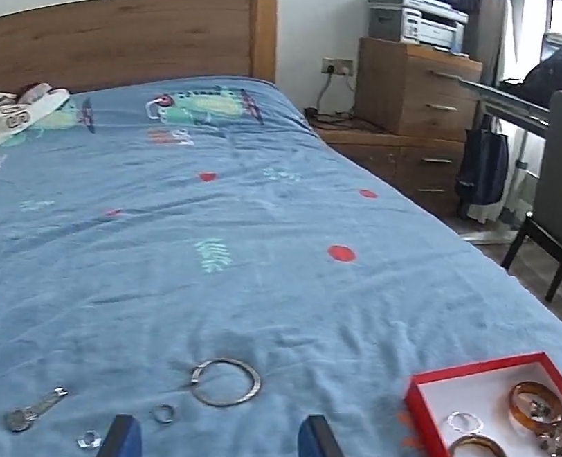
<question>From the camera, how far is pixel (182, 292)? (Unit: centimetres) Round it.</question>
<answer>54 centimetres</answer>
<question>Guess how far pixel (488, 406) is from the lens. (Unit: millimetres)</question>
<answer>409 millimetres</answer>
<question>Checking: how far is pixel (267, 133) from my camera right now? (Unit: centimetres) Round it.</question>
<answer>133 centimetres</answer>
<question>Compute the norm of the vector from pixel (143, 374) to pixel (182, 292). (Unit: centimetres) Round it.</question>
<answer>15 centimetres</answer>
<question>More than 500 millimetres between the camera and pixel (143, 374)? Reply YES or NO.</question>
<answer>NO</answer>
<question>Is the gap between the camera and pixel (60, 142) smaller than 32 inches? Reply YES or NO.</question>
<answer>NO</answer>
